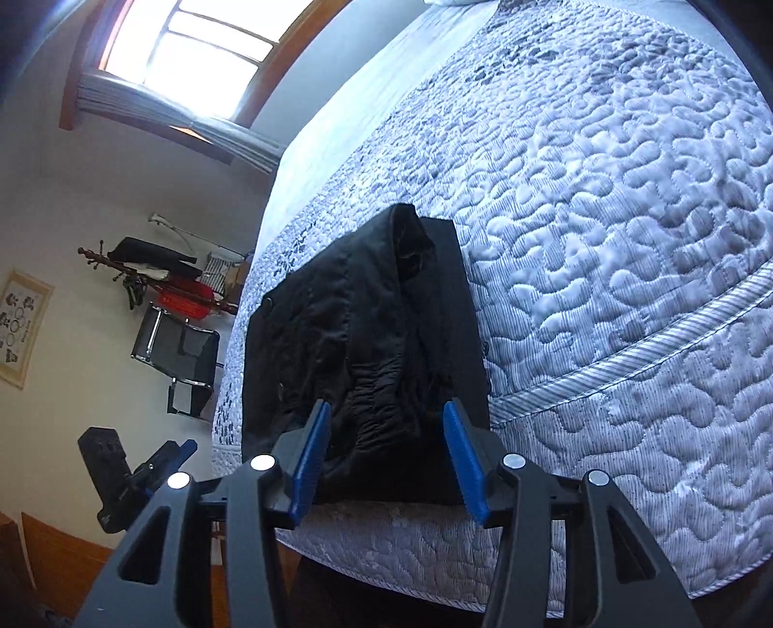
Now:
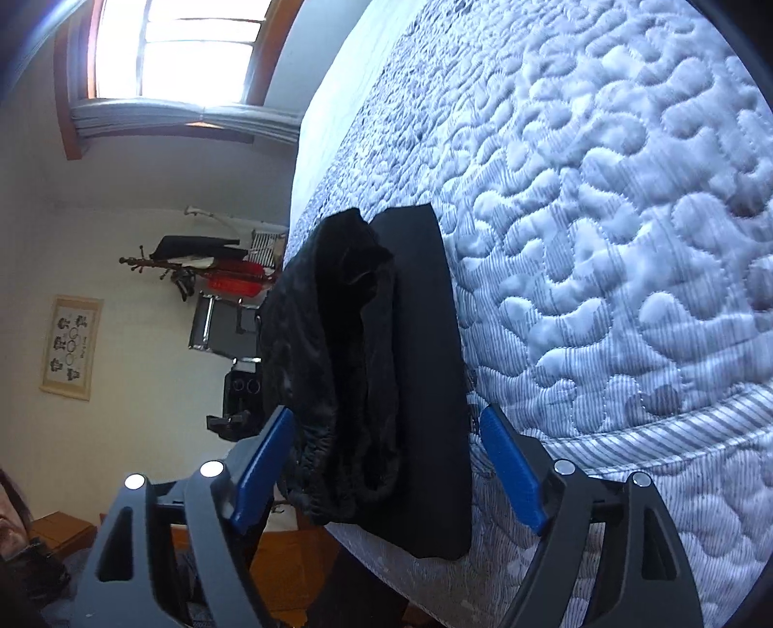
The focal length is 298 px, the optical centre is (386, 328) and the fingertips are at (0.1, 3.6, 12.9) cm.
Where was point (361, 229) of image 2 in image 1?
[413, 221]
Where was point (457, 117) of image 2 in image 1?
[475, 164]
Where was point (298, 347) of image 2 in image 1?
[366, 293]
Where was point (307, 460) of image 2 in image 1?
[359, 397]
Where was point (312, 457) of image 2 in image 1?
[370, 391]
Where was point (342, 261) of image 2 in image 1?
[399, 239]
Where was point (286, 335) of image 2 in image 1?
[339, 292]
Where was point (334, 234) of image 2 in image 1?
[398, 217]
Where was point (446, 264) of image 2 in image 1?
[462, 265]
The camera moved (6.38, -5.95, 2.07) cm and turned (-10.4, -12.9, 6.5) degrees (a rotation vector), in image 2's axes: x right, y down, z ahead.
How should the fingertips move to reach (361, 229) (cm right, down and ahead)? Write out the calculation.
In image 1: (413, 221)
Lens distortion: small
With the camera's turn undone = (413, 221) rotated by (10.4, 12.9, -6.5) degrees = (471, 141)
Disparity in x = 471 - 361 = 110 px
Pixels from centre = 471 - 386 = 85 px
Depth = (focal length * move right - pixels from centre * move ahead) / disparity = (298 * 6.38 - 85 * 2.07) / 110 = (1901.24 - 175.95) / 110 = 1725.29 / 110 = 15.7 cm
Right of the camera: about -1.4 cm
Down from the camera: about -5.4 cm
Offset = (right, down, depth) - fingertips = (-1.4, -5.4, 15.7) - (0.1, 3.6, 12.9) = (-1.5, -9.0, 2.8) cm
Is that point where the fingertips would close? no
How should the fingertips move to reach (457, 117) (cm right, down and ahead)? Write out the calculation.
In image 1: (475, 164)
Lens distortion: large, but it mostly cancels out here
With the camera's turn undone = (475, 164) rotated by (10.4, 12.9, -6.5) degrees = (546, 46)
Disparity in x = 546 - 457 = 89 px
Pixels from centre = 546 - 386 = 160 px
Depth = (focal length * move right - pixels from centre * move ahead) / disparity = (298 * 6.38 - 160 * 2.07) / 89 = (1901.24 - 331.2) / 89 = 1570.04 / 89 = 17.6 cm
Right of the camera: about 5.3 cm
Down from the camera: about -15.7 cm
Offset = (right, down, depth) - fingertips = (5.3, -15.7, 17.6) - (0.1, 3.6, 12.9) = (5.2, -19.3, 4.7) cm
Is that point where the fingertips would close? no
